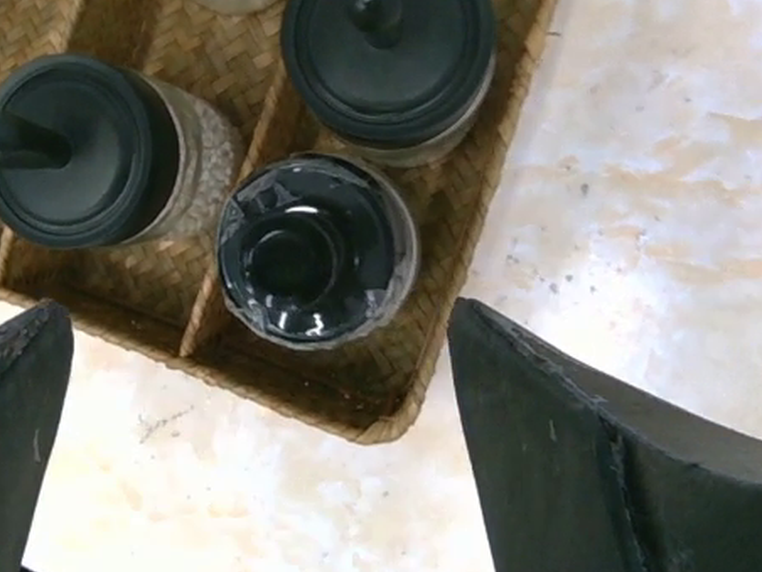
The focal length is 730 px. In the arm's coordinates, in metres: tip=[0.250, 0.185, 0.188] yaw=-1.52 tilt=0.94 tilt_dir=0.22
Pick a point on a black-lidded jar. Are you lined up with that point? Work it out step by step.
Black-lidded jar: pixel (390, 17)
Spot straight below the gripper: (300, 298)
Gap right in the image ≈ 0.025 m
Gap up in the image ≈ 0.068 m
Image right, in the arm's axes = (cos(yaw), sin(yaw)) = (cos(-1.52), sin(-1.52)) = (0.051, -0.999)
Image up, in the arm's axes = (-sin(yaw), cos(yaw)) = (0.999, 0.051)
Move = gap right × image right + gap up × image up = 0.025 × (0.051, -0.999) + 0.068 × (0.999, 0.051) = (0.069, -0.022) m
New position = tip + move = (0.250, 0.185) + (0.069, -0.022) = (0.319, 0.163) m
Length of the move = √(0.069² + (-0.022)²) = 0.072 m
Lined up (within 0.02 m)? 0.072 ≥ 0.02, so no
